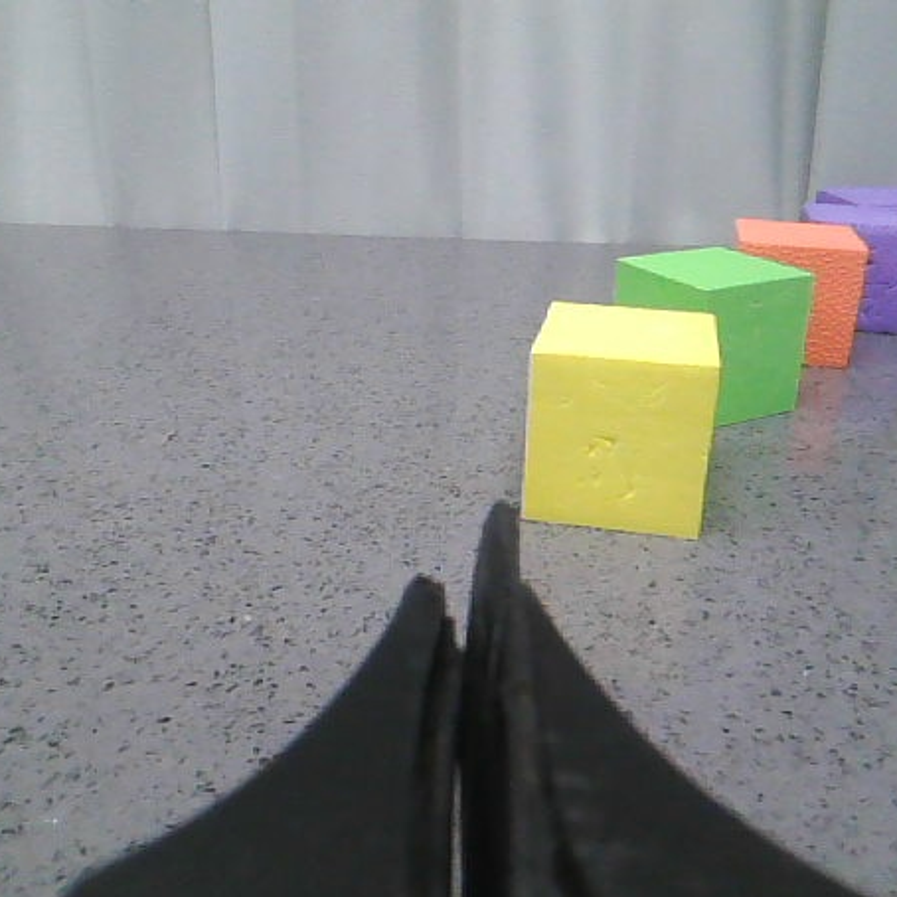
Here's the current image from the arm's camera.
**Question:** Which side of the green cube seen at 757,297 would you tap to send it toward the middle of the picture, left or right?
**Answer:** right

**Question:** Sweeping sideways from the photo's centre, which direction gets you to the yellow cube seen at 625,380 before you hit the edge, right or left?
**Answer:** right

